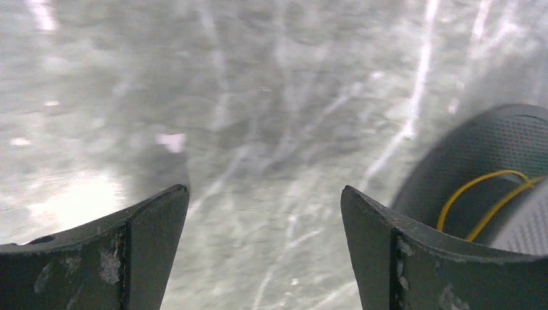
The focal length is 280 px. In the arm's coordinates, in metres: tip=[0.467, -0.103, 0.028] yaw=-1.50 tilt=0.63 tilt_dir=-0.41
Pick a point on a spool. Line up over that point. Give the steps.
Spool: pixel (510, 148)
Spot straight below the gripper: (254, 178)
Error right in the image: about 0.206 m
Error up in the image: about 0.002 m
Image right, in the arm's axes = (cos(yaw), sin(yaw)) = (cos(-1.50), sin(-1.50)) = (0.071, -0.997)
Image up, in the arm's axes = (-sin(yaw), cos(yaw)) = (0.997, 0.071)
Move = error right * image right + error up * image up = 0.206 * (0.071, -0.997) + 0.002 * (0.997, 0.071) = (0.017, -0.205) m
New position = tip + move = (0.467, -0.103) + (0.017, -0.205) = (0.484, -0.308) m
Distance to move = sqrt(0.017^2 + (-0.205)^2) = 0.206 m
Lined up to begin with (within 0.02 m)? 0.206 >= 0.02, so no
